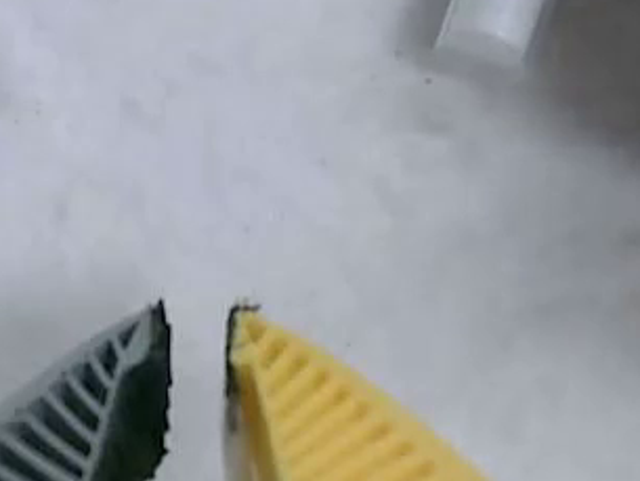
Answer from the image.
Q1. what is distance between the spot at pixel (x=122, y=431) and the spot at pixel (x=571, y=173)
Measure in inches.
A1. 4.3

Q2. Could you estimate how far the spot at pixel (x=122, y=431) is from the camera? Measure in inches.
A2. 4.3

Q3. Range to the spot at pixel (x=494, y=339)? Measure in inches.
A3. 6.9

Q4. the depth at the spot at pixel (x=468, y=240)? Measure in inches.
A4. 7.1

